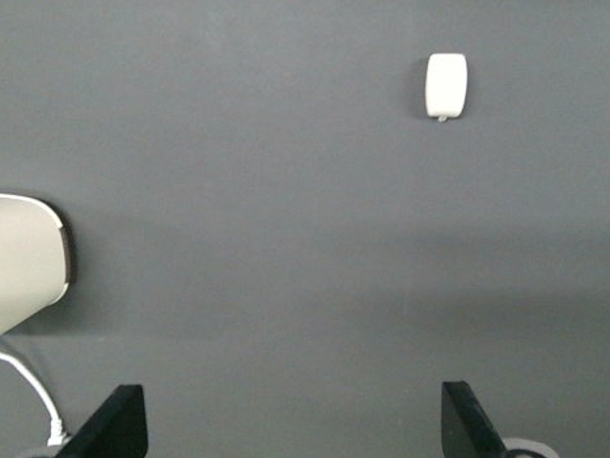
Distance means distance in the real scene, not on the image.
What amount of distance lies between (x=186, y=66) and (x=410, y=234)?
309 millimetres

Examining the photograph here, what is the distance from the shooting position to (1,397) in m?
0.690

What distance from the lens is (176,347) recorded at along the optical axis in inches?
25.19

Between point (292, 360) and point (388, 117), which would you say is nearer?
point (388, 117)

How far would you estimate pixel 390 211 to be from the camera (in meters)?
0.566

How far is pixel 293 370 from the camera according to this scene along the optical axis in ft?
2.061

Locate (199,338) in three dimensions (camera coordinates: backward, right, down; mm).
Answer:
(-633, -129, 135)

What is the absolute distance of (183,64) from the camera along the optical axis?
55.5 centimetres

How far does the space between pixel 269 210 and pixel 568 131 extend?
0.336 metres

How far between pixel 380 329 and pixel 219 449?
272 millimetres

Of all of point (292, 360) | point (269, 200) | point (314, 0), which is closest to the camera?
point (314, 0)

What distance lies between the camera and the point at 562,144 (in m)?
0.526

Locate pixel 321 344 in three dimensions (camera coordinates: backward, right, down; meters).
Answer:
(-0.615, 0.020, 0.140)

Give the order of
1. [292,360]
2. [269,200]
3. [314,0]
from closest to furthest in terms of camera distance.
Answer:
1. [314,0]
2. [269,200]
3. [292,360]

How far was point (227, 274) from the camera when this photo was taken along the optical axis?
0.607m

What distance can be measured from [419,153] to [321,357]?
271mm

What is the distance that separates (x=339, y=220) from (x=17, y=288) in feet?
1.121

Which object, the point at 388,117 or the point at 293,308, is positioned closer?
the point at 388,117

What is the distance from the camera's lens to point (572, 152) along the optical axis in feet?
1.727

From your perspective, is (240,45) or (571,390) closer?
(240,45)

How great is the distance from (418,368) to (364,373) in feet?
0.214

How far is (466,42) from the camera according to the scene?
0.514m

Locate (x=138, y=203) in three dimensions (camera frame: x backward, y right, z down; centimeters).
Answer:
(-60.0, -19.4, -3.0)
